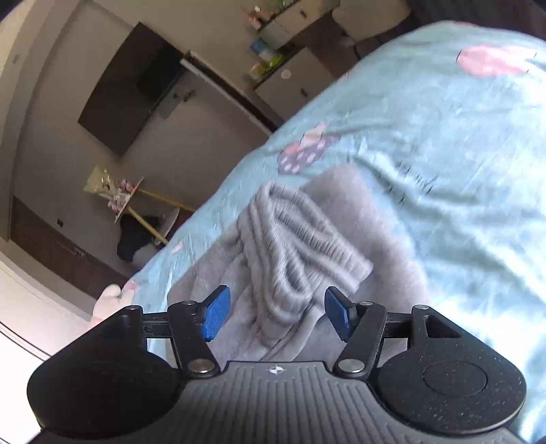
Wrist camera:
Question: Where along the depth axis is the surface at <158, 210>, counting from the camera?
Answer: 211.5 cm

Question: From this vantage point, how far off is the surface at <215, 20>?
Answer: 119.7 cm

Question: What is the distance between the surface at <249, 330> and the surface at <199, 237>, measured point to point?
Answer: 39.6 cm

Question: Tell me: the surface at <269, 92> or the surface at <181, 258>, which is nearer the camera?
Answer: The surface at <181, 258>

